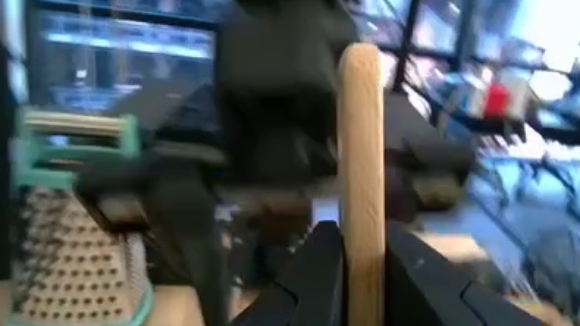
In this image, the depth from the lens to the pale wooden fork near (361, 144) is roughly 90 mm.
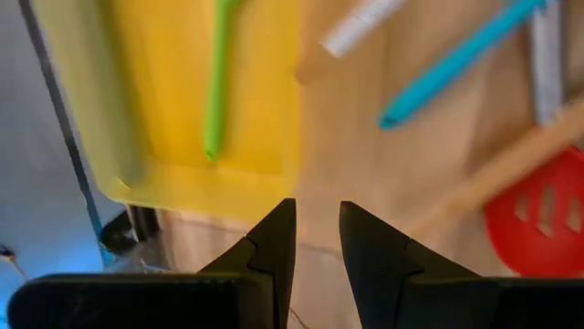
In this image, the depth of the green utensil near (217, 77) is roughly 259 mm.
